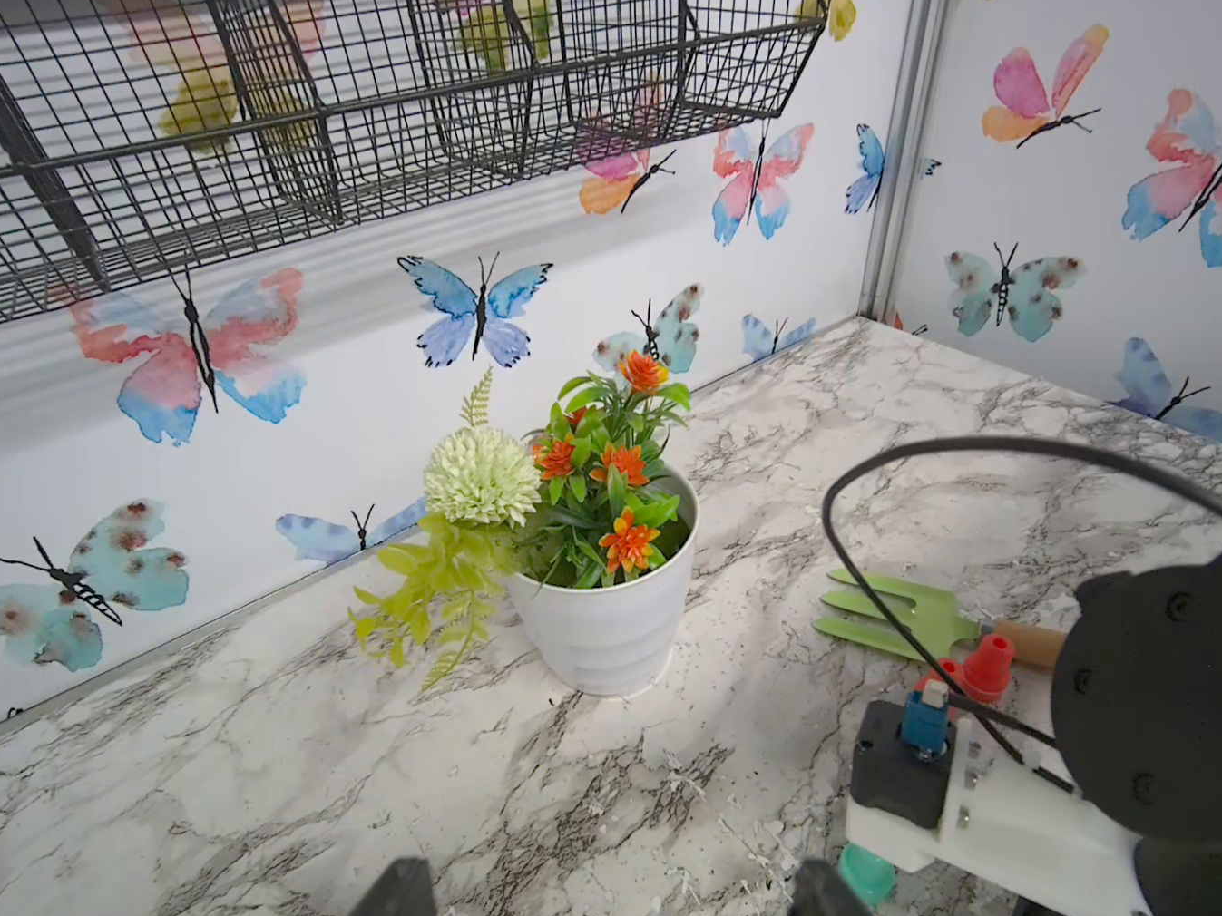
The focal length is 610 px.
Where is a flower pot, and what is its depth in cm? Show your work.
Pixel: (601, 633)
Opposite edges: (542, 658), (693, 551)
Apparent size = √((693 - 542)² + (658 - 551)²) = 185 px
Actual size ≈ 11.7 cm
Depth = focal length × actual size / apparent size = 610 × 11.7 / 185 = 38.6 cm
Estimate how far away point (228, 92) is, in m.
0.357
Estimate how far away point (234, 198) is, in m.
0.355
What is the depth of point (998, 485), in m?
0.538
